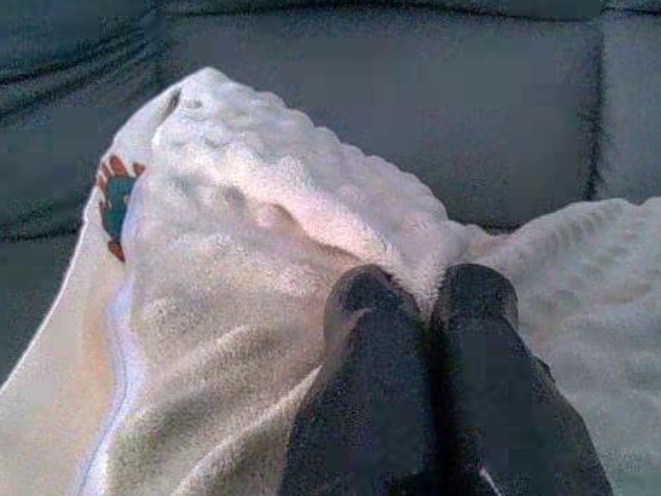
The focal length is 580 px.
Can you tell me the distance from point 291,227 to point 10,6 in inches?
21.30

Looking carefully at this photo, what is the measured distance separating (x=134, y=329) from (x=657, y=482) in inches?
3.65

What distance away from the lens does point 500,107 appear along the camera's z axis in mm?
650

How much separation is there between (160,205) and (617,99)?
67.9 centimetres

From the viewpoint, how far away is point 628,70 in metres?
0.668

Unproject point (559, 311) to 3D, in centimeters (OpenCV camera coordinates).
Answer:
(4.8, 1.3, 11.7)

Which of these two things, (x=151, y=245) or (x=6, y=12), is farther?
(x=6, y=12)

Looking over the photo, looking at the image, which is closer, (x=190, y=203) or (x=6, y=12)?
(x=190, y=203)

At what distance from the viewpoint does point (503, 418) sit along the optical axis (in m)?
0.059

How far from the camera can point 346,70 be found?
0.627 meters

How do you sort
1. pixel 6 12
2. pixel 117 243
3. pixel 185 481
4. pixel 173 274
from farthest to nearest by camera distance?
pixel 6 12
pixel 117 243
pixel 173 274
pixel 185 481

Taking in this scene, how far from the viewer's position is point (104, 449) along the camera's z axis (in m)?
0.088

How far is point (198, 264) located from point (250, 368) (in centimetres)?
3.1

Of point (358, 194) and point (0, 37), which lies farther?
point (0, 37)

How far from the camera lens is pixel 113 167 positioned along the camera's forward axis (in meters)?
0.186

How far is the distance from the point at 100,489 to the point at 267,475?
0.024m

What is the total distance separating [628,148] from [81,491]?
28.90 inches

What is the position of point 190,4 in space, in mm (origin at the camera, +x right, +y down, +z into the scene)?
(-145, -254, 619)

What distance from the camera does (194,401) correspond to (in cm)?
9.5

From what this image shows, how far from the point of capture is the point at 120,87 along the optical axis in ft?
2.021

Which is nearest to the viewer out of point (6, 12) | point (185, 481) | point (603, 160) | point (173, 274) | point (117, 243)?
point (185, 481)

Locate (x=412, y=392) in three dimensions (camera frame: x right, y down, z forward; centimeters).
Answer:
(0.9, 1.6, 6.3)

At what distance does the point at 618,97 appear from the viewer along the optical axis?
674mm
